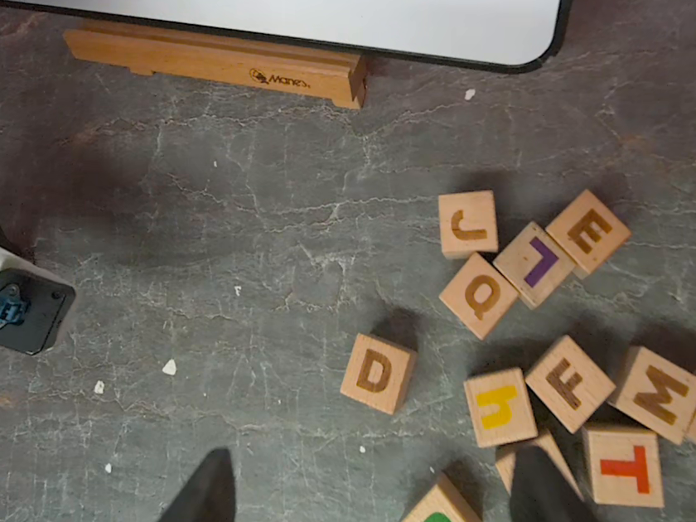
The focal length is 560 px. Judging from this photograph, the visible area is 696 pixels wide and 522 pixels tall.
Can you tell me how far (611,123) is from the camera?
1.016 ft

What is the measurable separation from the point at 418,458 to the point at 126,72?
1.019 feet

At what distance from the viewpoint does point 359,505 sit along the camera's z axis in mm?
322

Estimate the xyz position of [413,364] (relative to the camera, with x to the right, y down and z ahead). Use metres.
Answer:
(0.036, 0.049, 0.310)

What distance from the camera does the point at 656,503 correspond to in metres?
0.261

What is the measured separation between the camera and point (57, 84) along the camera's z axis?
40.9 centimetres

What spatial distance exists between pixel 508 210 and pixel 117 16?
26.7cm

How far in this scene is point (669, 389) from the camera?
10.36 inches

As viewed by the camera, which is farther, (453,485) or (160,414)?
(160,414)

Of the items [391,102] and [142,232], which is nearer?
[391,102]

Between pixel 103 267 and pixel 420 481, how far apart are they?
0.234 m

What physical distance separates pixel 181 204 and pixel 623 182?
0.272 metres

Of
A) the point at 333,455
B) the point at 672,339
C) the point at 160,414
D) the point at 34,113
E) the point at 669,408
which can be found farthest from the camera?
the point at 34,113

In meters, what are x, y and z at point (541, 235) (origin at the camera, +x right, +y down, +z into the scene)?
(0.099, -0.014, 0.284)

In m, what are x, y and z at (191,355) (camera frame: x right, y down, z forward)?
(-0.094, 0.051, 0.356)

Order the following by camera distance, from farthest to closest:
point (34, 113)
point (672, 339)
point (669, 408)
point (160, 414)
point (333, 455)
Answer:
1. point (34, 113)
2. point (160, 414)
3. point (333, 455)
4. point (672, 339)
5. point (669, 408)

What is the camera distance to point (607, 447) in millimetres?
268

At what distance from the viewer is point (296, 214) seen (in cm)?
35.0

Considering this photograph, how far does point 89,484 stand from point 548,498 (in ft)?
1.119

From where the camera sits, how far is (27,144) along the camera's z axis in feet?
1.338

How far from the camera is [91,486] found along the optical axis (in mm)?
361

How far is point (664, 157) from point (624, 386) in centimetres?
12.1

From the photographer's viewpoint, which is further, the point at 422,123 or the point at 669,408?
the point at 422,123
